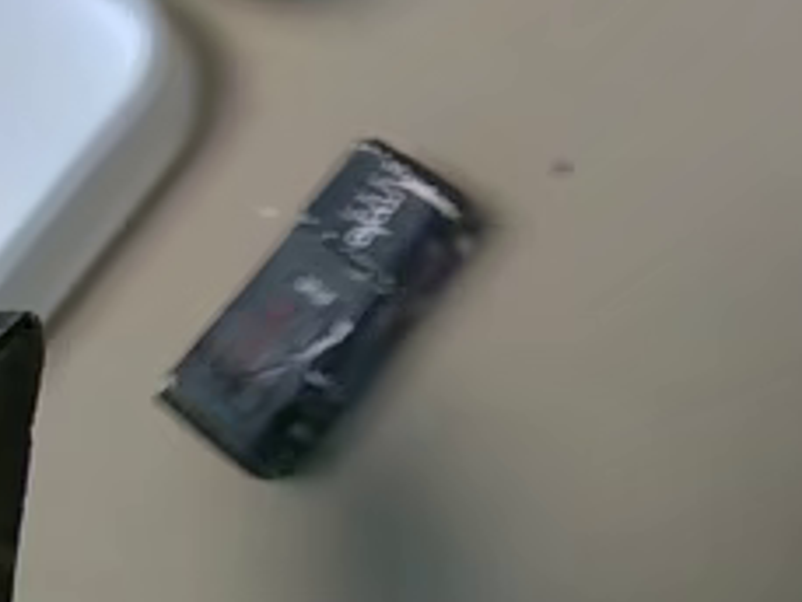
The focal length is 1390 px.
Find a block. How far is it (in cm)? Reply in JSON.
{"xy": [313, 306], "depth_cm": 16.9}
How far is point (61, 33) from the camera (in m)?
0.19
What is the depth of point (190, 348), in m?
0.17
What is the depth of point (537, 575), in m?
0.17
